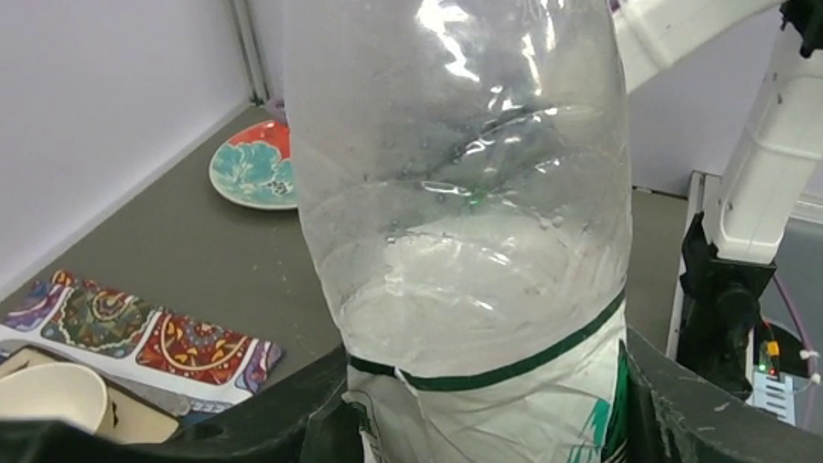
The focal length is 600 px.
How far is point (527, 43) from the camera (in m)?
0.08
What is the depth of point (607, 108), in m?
0.09
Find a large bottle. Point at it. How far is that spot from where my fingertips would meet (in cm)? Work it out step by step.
Where the fingertips would meet: at (496, 321), depth: about 14.9 cm
Large bottle: at (457, 99), depth: about 8.0 cm
Forward = object depth - fingertip depth = 8.0 - 14.9 = -6.9 cm
Right of the fingertips: about -0.6 cm
Down from the fingertips: about -3.9 cm
Distance = sqrt(forward^2 + right^2 + down^2) = sqrt((-6.9)^2 + (-0.6)^2 + (-3.9)^2) = 7.9 cm
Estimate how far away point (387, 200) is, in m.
0.08
